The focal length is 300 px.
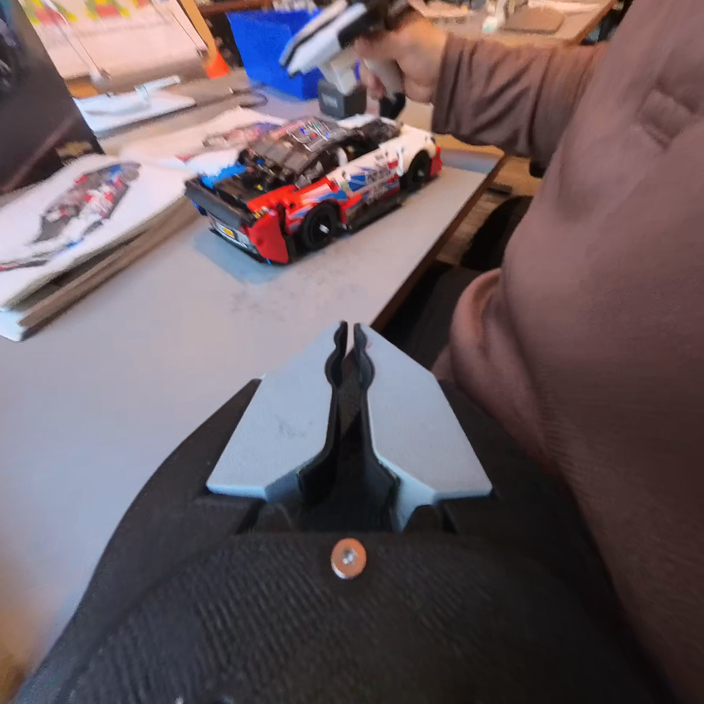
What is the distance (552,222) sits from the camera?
0.140m

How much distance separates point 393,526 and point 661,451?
0.101m

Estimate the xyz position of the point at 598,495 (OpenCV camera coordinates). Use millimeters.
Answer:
(74, 43, 88)

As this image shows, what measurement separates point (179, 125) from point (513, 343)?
0.671 m

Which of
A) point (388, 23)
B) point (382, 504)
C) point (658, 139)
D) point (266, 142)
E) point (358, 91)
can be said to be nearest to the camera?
point (382, 504)

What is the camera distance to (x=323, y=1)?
2.409m

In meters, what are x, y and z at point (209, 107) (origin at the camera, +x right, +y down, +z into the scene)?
(-0.286, -0.489, 0.590)

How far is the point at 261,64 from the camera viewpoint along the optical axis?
0.657 m

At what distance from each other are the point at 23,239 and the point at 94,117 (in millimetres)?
433

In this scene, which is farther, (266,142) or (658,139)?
(266,142)

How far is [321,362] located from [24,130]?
54.2 centimetres

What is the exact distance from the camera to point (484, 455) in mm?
71

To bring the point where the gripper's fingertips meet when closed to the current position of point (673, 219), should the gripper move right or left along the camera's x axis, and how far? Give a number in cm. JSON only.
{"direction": "right", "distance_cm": 9.4}

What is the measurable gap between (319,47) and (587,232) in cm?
37.9

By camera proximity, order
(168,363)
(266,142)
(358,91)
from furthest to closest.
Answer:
1. (358,91)
2. (266,142)
3. (168,363)

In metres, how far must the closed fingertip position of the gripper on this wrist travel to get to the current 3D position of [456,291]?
0.191

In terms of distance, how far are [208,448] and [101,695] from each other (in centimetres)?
4.1

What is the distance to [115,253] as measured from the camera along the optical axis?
0.271m

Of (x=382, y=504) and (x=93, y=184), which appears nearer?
(x=382, y=504)

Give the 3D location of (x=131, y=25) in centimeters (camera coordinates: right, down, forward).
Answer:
(-35.2, -52.0, 47.0)

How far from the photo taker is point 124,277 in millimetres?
273

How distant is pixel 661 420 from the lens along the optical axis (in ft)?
0.245

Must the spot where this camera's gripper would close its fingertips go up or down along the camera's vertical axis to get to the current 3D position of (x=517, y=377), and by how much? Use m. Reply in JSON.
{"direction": "down", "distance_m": 0.029}

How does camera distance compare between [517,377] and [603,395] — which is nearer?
[603,395]

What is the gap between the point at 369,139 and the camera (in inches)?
11.74

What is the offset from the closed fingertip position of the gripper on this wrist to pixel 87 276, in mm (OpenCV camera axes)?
(-228, -50, 103)

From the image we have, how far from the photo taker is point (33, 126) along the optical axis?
1.197 feet
